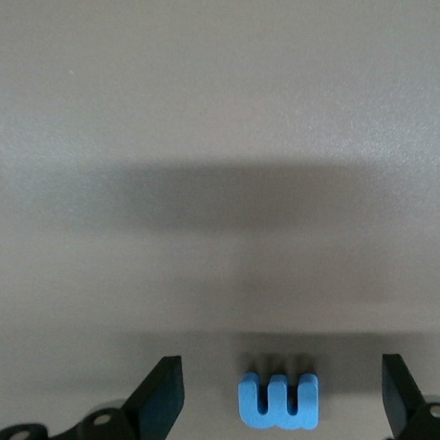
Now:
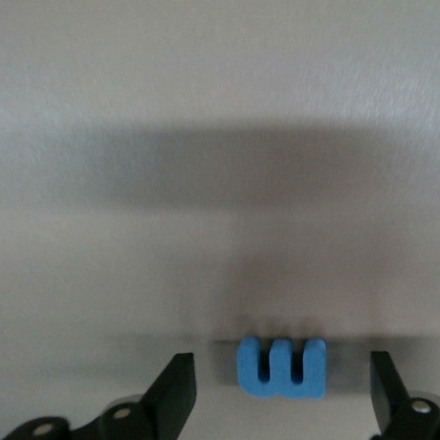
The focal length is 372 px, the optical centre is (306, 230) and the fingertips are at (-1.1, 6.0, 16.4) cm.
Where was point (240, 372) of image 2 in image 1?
[241, 404]
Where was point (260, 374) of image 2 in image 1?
[259, 406]
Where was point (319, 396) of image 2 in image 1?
[312, 426]
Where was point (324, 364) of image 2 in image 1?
[317, 396]
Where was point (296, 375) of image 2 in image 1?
[291, 406]
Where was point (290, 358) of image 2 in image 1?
[286, 391]
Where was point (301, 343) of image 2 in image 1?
[296, 378]
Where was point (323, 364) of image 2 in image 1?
[316, 397]
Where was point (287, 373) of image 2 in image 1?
[283, 405]
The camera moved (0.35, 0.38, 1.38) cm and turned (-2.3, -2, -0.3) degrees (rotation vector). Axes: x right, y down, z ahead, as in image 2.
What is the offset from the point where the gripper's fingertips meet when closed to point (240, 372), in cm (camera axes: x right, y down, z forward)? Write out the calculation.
In image 1: (241, 404)
Lens distortion: small
Without the rotation = (241, 404) rotated by (2.3, 2, 0.3) degrees = (254, 385)
Shift in x = 254 - 240 = 14 px
Pixels from centre = 254 - 306 = -52 px
Depth = (focal length * move right - pixels from centre * move ahead) / shift = (372 * 0.35 - (-52) * 1.38) / 14 = (130.2 - (-71.76)) / 14 = 201.96 / 14 = 14.4 cm
Right of the camera = (x - centre x) * depth / focal length = (240 - 306) * 14.4 / 372 = -2.6 cm
Down from the camera = (y - centre y) * depth / focal length = (372 - 230) * 14.4 / 372 = 5.5 cm
Offset = (right, down, depth) - fingertips = (-2.6, 5.5, 14.4) - (-1.1, 6.0, 16.4) = (-1.5, -0.5, -2.0) cm
Would the fingertips close on that exact spot? yes
